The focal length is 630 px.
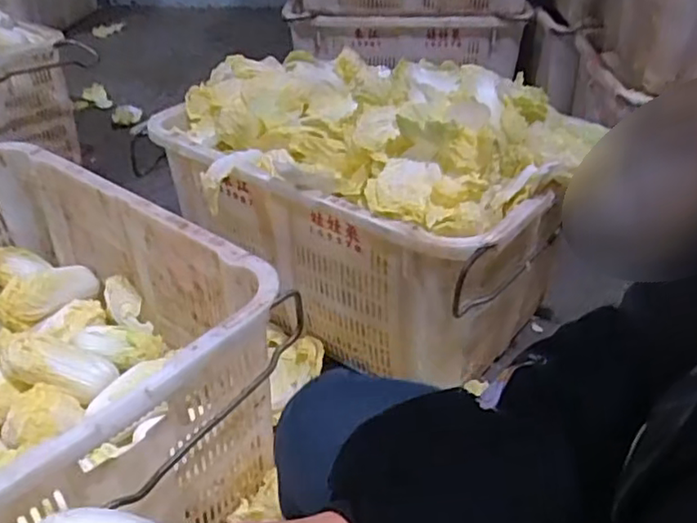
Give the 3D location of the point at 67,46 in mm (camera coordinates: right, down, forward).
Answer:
(-671, -514, 1538)

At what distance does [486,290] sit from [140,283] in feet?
1.709

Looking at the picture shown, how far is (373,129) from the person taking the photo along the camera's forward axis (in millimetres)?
904

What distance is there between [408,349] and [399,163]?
0.878 ft

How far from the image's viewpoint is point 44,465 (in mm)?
520

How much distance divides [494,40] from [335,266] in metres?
0.997

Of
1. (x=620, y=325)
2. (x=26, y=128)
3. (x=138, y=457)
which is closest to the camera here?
(x=620, y=325)

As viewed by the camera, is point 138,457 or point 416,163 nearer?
point 138,457

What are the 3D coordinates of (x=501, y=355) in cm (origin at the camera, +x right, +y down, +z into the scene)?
(26.9, 16.5, 111.0)

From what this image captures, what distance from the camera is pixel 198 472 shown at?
0.758 m

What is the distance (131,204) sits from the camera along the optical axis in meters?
0.878

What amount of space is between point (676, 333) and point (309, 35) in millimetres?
1497

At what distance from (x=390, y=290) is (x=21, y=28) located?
1198 mm

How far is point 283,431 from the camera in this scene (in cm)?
47.5

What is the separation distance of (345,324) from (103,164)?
100.5 cm

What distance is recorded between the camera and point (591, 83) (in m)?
1.377

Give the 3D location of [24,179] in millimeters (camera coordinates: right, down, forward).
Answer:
(-534, -135, 1058)

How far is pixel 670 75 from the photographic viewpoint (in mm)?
1132

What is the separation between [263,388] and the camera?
783mm

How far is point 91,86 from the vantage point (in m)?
2.153

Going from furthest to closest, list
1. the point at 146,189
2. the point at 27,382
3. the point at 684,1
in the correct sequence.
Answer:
the point at 146,189 → the point at 684,1 → the point at 27,382

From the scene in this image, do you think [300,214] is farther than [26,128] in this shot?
No
